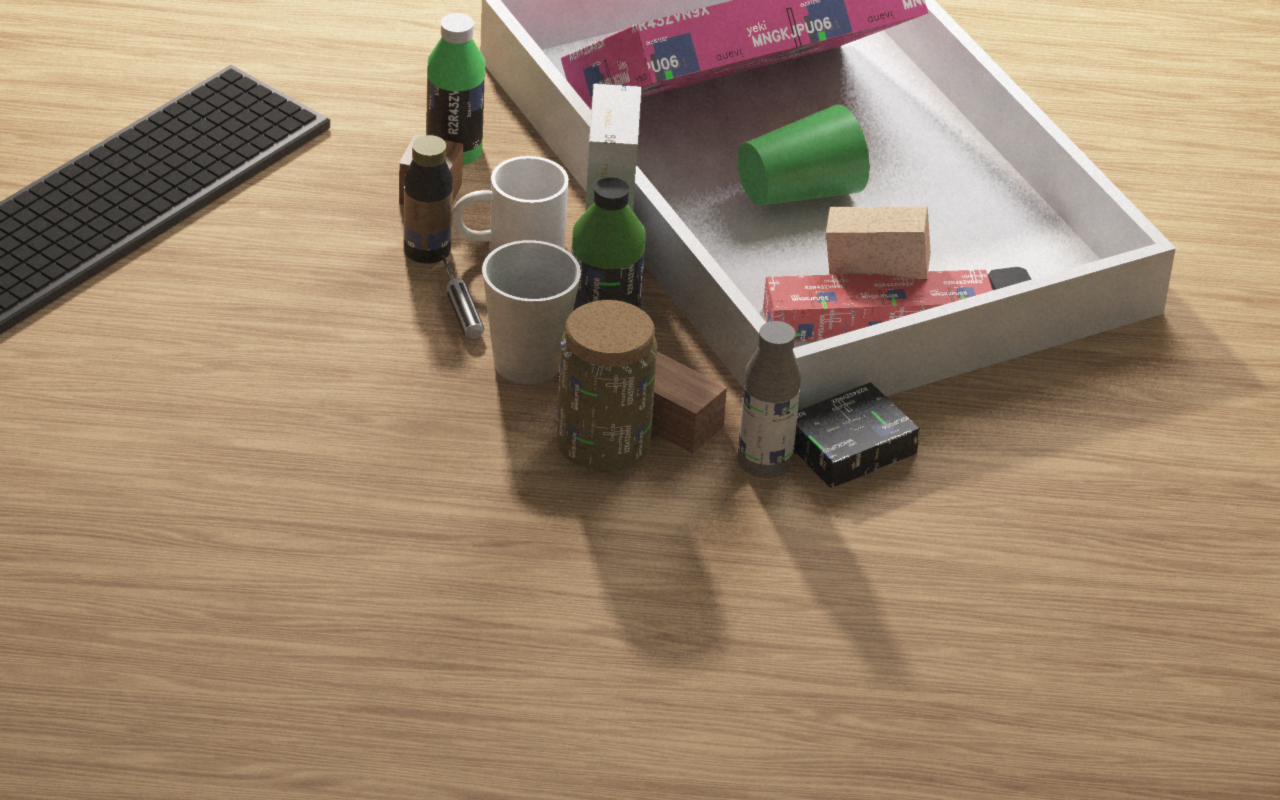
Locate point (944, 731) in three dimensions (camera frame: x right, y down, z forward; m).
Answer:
(0.240, 0.262, 2.933)

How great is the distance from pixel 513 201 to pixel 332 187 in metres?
0.214

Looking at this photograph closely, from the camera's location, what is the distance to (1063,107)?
3593 millimetres

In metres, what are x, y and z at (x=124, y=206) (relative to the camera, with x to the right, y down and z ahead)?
(-0.467, -0.175, 3.367)

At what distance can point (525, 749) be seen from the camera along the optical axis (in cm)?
289.3

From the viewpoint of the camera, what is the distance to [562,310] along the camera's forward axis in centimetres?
318.0

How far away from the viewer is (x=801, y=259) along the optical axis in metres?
3.383

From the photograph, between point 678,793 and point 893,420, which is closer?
point 678,793

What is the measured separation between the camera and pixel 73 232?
333.4 centimetres

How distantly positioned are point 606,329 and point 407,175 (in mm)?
319

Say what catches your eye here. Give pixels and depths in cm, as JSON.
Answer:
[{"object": "jar", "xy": [606, 386], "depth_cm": 308.0}, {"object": "box", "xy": [861, 299], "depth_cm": 328.3}]

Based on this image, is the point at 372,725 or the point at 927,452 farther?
the point at 927,452

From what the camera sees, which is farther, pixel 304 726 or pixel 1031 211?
pixel 1031 211

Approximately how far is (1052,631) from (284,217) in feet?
2.742

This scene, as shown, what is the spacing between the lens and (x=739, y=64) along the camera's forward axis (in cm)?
345.3

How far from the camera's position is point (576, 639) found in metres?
2.991

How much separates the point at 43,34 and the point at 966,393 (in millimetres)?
992

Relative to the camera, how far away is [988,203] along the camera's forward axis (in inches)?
136.35
